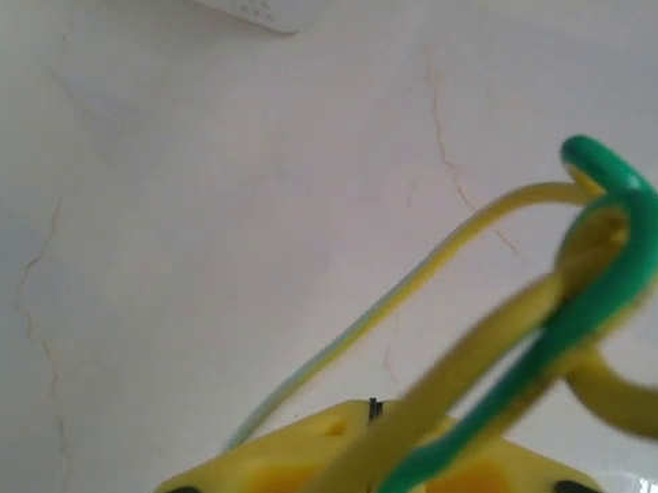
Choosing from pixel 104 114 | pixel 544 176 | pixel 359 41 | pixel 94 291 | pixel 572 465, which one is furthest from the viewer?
pixel 359 41

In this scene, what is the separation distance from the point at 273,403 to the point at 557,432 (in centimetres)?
14.3

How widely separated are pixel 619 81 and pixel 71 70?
396mm

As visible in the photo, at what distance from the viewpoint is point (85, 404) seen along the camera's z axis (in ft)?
0.917

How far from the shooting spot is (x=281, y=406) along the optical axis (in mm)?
275

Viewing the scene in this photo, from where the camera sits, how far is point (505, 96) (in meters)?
0.369

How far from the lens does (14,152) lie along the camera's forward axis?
1.170 ft

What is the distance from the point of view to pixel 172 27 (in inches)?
16.09

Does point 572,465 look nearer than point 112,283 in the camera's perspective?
Yes

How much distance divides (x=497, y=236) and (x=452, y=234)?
0.093 feet

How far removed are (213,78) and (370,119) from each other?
0.383 feet

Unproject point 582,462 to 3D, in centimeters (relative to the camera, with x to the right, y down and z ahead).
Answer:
(12.4, 10.6, 25.6)

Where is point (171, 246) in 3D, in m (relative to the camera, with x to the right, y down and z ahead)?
(-0.091, 0.000, 0.320)

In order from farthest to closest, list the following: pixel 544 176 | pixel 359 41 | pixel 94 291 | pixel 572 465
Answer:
pixel 359 41 → pixel 544 176 → pixel 94 291 → pixel 572 465

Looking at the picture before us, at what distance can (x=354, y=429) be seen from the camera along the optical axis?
0.080 m

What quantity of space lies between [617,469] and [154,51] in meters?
0.395

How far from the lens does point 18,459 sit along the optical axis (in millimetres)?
269

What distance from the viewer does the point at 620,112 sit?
0.359 m

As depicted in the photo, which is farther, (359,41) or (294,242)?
(359,41)

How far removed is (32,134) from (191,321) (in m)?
0.179

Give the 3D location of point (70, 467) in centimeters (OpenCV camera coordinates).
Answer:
(-12.2, 10.5, 26.6)

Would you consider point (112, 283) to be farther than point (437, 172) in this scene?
No

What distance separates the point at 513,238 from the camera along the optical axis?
315 millimetres
